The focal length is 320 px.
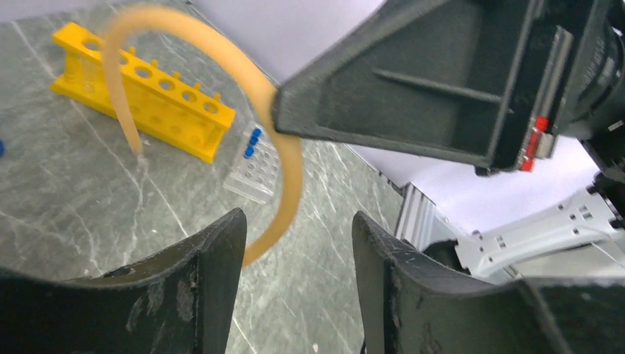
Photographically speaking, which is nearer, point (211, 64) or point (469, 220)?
point (211, 64)

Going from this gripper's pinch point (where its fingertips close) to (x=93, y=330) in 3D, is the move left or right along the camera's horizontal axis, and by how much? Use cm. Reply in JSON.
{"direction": "left", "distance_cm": 2.9}

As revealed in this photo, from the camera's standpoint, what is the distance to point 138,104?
477mm

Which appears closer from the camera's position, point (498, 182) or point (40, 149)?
point (40, 149)

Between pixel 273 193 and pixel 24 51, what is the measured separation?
0.399 m

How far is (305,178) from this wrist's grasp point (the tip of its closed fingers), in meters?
0.467

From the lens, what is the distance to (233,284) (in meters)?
0.123

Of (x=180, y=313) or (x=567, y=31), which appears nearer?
(x=180, y=313)

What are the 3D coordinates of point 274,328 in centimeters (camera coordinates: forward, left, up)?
(43.2, 5.1, -20.4)

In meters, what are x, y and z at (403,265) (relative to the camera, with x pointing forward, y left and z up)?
(0.084, -0.024, -0.023)

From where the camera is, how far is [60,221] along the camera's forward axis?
14.15 inches

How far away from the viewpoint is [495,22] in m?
0.111

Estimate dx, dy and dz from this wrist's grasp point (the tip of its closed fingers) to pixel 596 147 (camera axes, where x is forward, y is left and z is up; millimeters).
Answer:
(51, -188, 38)

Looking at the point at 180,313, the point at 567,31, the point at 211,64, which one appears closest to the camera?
the point at 180,313

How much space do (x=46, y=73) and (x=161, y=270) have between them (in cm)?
52.1

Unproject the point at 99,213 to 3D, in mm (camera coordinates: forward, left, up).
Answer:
(386, 259, -42)

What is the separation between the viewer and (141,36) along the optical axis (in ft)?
1.879

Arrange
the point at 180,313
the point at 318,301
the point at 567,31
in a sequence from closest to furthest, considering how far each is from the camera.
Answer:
the point at 180,313, the point at 567,31, the point at 318,301

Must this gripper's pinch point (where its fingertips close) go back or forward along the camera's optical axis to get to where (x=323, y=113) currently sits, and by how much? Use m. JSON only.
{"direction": "back", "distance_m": 0.053}

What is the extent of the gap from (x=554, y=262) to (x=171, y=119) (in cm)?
72.9

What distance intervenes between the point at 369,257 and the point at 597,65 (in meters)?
0.131

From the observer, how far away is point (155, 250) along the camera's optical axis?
0.400 m

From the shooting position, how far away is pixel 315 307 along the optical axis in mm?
482

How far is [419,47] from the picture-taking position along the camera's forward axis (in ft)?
0.345

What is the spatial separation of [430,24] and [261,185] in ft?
1.382

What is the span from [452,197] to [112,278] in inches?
32.60

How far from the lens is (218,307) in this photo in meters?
0.107
